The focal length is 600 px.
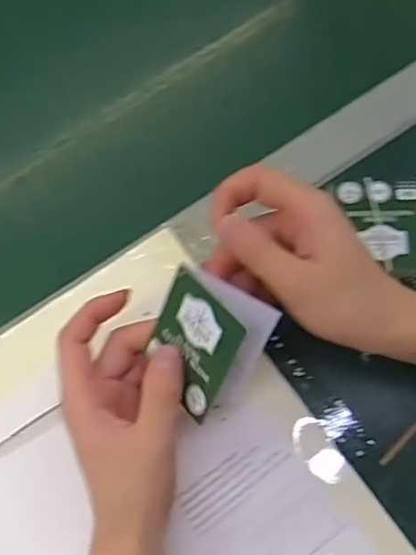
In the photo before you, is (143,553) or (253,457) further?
(253,457)

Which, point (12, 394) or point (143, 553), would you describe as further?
point (12, 394)

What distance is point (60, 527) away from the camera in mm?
402

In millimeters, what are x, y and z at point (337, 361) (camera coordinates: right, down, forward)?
(90, 60, 409)

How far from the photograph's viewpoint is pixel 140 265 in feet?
1.481

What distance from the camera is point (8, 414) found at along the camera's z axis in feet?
1.698

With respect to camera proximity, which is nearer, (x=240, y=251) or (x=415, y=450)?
(x=240, y=251)

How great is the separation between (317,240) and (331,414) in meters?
0.130

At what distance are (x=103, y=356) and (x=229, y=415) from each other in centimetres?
9.5

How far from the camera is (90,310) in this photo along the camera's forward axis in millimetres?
365

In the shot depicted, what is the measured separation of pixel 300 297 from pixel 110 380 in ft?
0.411

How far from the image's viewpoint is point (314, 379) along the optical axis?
15.96 inches

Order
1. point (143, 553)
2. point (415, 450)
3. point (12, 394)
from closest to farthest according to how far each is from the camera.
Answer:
1. point (143, 553)
2. point (415, 450)
3. point (12, 394)

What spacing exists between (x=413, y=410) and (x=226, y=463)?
13.1 centimetres

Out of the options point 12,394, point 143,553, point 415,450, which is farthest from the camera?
point 12,394

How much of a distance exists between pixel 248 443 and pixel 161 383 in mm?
96

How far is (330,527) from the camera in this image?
1.225 ft

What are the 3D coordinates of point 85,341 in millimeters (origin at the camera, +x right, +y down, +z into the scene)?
(-71, 40, 366)

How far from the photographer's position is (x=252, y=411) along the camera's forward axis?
402 mm

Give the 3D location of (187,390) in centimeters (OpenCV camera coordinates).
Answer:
(-1.1, 6.6, 34.2)

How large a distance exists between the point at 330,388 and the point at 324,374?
0.036 feet

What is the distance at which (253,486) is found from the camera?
38.8 centimetres

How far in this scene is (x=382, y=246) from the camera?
407mm
